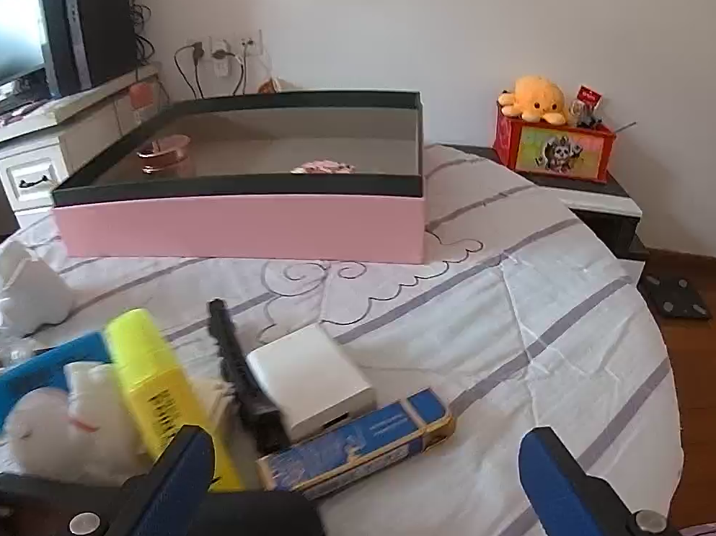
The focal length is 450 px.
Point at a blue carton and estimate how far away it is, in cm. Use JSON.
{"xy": [358, 453], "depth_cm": 16.4}
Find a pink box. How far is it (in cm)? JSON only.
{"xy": [243, 222], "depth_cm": 27.6}
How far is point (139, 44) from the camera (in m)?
1.155
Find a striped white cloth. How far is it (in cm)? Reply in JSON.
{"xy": [517, 327], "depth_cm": 23.1}
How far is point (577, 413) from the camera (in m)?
0.186
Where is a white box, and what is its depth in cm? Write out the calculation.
Position in the image: (311, 377)
Edges: (274, 402), (350, 359)
Size in the image = sqrt((350 - 274)^2 + (402 - 359)^2) = 87 px
Actual size: about 3.7 cm
Distance = focal length * actual size / size in the image = 450 * 3.7 / 87 = 19.1 cm
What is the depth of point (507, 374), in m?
0.206
